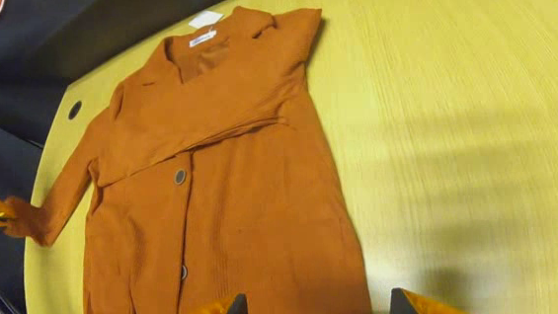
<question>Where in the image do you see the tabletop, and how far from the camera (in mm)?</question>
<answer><504, 167>, 235 millimeters</answer>
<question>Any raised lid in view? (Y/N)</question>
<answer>N.</answer>
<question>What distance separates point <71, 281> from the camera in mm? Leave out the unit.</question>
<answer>437</answer>
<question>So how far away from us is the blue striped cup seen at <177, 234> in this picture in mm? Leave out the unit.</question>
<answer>Blue striped cup not visible.</answer>
